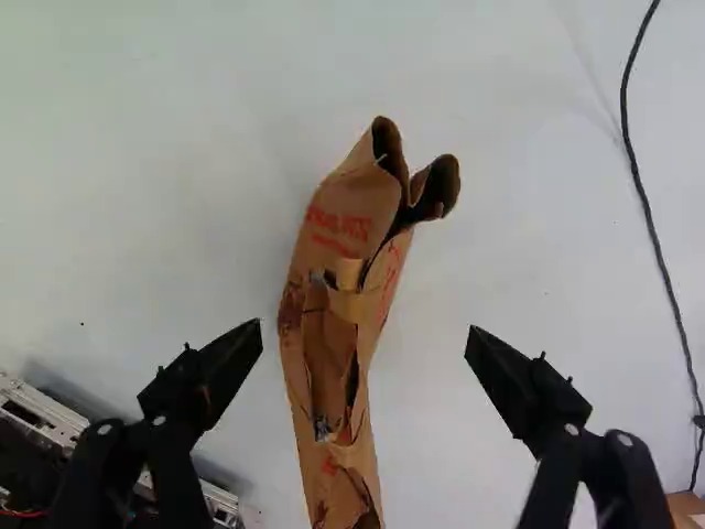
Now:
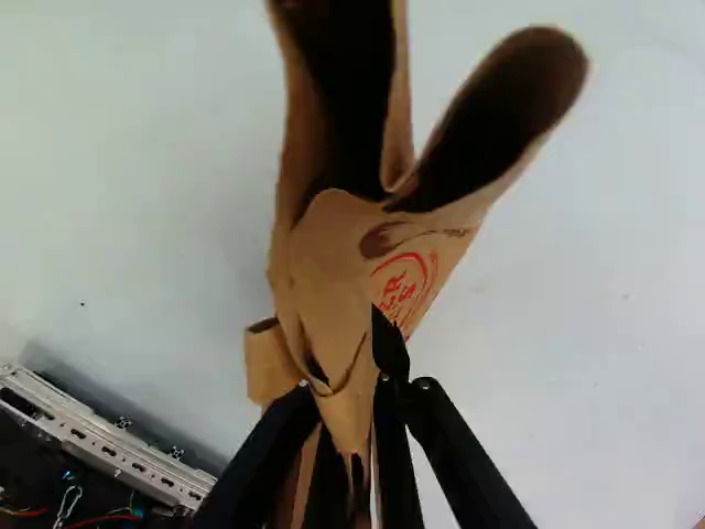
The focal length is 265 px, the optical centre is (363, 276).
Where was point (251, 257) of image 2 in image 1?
[235, 279]
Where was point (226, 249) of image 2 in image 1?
[213, 273]
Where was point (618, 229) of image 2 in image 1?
[535, 248]
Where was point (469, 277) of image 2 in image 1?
[419, 290]
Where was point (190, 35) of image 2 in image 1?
[184, 104]
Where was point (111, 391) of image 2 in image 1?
[105, 403]
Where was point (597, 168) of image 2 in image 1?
[513, 200]
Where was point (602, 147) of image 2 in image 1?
[514, 184]
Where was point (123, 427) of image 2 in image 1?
hidden
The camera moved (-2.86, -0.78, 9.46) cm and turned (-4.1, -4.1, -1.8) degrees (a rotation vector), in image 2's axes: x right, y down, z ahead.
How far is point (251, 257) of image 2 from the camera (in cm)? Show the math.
Same point in image 1: (235, 279)
Lens distortion: small
Corrected for the turn = (235, 279) rotated by (4.1, 4.1, 1.8) degrees = (258, 257)
Parallax in x = 258 − 251 = 7 px, too small to triangulate
Depth ≈ 43.2 cm
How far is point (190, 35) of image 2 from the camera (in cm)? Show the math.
Same point in image 1: (184, 104)
Lens distortion: too large to triangulate
Depth ≈ 34.3 cm
